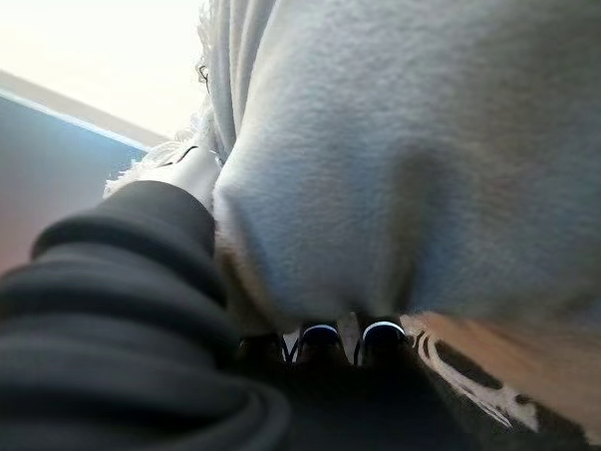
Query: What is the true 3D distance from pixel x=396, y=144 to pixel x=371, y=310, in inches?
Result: 1.7 in
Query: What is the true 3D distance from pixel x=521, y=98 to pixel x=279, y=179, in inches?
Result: 1.8 in
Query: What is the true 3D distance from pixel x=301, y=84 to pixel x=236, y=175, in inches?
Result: 1.0 in
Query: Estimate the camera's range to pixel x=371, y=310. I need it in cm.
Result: 8.3 cm
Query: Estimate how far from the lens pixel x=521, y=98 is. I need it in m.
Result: 0.056 m
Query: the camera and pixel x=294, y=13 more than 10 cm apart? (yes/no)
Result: No
